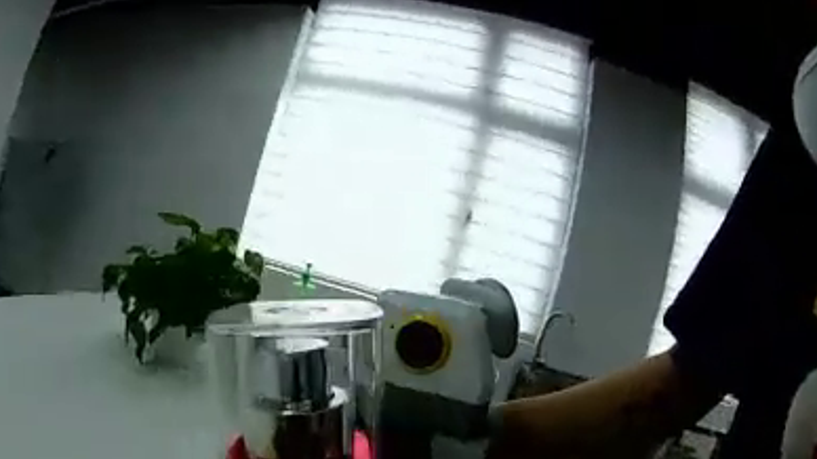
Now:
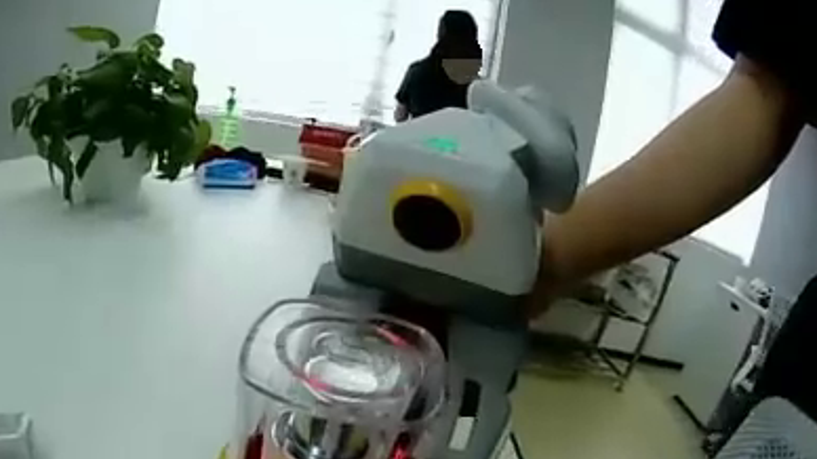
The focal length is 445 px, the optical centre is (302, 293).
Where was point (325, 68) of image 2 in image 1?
[403, 245]
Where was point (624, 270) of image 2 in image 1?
[671, 451]
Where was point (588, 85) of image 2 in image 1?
[652, 263]
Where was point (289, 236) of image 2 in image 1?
hidden
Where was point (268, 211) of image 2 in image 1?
hidden
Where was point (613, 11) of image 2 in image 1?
[681, 181]
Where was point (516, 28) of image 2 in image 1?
[587, 207]
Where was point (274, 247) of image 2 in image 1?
hidden
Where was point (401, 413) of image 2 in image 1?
moved
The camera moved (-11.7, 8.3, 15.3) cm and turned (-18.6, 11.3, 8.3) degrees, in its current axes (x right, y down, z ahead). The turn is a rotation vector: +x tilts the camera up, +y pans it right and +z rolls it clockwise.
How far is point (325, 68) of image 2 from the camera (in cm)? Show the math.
In image 1: (403, 245)
Lens distortion: too large to triangulate
Depth ≈ 203.6 cm
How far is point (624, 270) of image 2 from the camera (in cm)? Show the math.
In image 1: (671, 451)
Lens distortion: too large to triangulate
Depth ≈ 182.5 cm
